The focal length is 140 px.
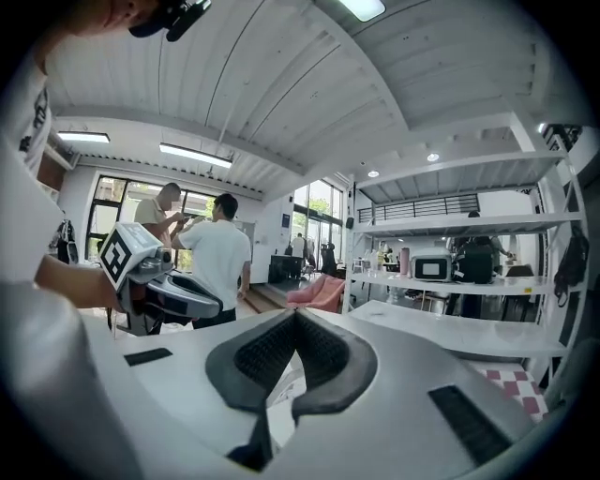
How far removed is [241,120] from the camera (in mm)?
1552

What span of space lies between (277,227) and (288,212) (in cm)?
70.9

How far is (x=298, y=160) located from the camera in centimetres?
256.1

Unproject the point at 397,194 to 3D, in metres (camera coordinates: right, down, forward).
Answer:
(1.051, -0.465, 1.317)

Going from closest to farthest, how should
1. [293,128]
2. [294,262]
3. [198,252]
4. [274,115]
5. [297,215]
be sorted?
[198,252], [274,115], [293,128], [294,262], [297,215]

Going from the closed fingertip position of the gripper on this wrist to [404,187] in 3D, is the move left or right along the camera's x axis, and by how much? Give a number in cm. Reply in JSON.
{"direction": "right", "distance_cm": 101.0}

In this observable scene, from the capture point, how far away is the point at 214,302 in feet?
0.546

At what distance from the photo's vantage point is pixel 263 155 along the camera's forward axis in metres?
2.189

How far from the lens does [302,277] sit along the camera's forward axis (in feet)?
16.107

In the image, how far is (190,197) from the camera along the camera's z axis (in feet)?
10.590

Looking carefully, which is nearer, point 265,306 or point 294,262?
point 265,306

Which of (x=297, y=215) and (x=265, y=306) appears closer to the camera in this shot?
(x=265, y=306)

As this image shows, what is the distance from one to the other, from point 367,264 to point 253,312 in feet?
7.478

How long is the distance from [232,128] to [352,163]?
74.43 inches

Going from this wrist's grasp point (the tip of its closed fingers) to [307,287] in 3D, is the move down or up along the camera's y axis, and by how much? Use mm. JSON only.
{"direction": "down", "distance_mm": 744}

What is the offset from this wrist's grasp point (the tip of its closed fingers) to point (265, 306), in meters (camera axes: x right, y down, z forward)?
(-0.654, 1.299, 2.500)

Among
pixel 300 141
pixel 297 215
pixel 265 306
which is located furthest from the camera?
pixel 297 215

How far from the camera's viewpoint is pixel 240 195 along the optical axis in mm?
3845

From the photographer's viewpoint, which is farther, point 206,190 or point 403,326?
point 206,190

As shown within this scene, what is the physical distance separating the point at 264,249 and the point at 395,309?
3420 mm

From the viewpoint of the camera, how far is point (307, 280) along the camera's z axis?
4.417 m

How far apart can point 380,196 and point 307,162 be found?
1734 millimetres

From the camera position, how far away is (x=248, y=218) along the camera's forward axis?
397.6 centimetres

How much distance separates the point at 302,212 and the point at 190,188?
12.385 feet

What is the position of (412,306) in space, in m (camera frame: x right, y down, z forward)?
(2.248, 1.365, 2.229)

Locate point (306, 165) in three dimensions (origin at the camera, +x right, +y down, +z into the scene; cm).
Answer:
(13.9, -148.0, 271.8)

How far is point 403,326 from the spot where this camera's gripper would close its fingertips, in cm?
130.7
